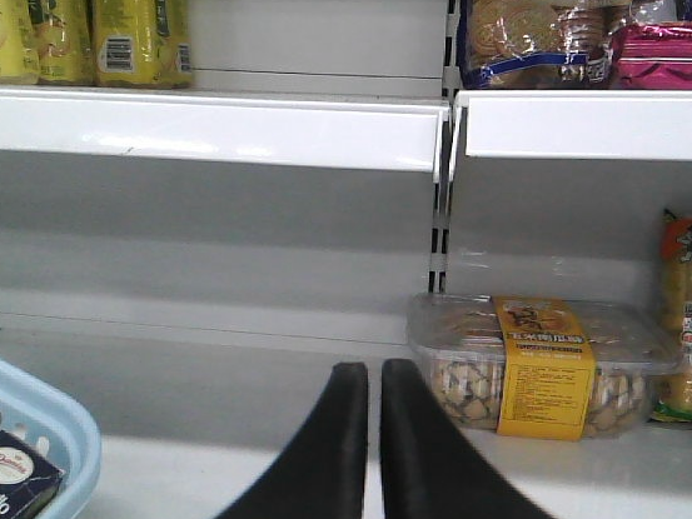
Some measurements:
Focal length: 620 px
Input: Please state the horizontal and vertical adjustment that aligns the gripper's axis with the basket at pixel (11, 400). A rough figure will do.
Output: left: 20 cm and down: 14 cm
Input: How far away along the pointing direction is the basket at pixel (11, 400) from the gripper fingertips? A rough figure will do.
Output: approx. 21 cm
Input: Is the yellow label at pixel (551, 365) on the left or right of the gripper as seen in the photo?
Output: right
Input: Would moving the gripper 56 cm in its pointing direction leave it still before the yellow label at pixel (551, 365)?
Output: no
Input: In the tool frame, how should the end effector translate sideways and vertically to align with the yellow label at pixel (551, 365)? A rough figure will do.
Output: right: 16 cm and down: 21 cm
